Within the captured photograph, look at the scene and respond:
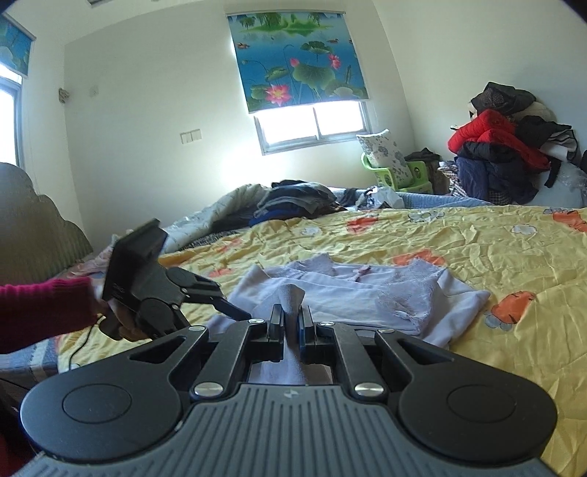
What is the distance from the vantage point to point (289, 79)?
7.138ft

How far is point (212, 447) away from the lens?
0.04 m

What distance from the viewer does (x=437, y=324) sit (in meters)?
0.25

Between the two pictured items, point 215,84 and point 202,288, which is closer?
point 202,288

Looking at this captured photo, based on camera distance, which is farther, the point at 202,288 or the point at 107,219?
the point at 107,219

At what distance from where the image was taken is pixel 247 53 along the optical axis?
6.640 feet

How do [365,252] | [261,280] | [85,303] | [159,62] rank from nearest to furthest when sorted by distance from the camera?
[85,303], [261,280], [365,252], [159,62]

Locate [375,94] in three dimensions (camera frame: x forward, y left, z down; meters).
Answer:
(2.415, -0.888, -1.552)

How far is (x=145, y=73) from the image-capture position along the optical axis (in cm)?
182.2

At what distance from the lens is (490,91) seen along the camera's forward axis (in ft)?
3.77

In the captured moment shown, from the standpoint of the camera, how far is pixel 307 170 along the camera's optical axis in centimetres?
240.7

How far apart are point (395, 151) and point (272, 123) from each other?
1.13 meters

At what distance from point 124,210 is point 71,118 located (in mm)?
1086

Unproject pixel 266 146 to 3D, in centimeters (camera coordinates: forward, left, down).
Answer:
(229.5, 19.9, -86.6)

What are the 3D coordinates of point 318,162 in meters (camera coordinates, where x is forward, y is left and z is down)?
(2.415, -0.265, -0.760)

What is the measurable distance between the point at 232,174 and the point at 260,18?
1.62 metres

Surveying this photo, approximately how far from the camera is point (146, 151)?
2.00 m

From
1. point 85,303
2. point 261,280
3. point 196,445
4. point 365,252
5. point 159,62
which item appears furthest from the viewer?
point 159,62

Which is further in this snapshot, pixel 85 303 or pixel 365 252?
pixel 365 252

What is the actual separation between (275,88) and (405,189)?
1425 mm

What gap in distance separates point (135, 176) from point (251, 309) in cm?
215.8

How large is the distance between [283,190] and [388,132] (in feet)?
5.83

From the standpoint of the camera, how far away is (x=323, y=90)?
227.7 cm
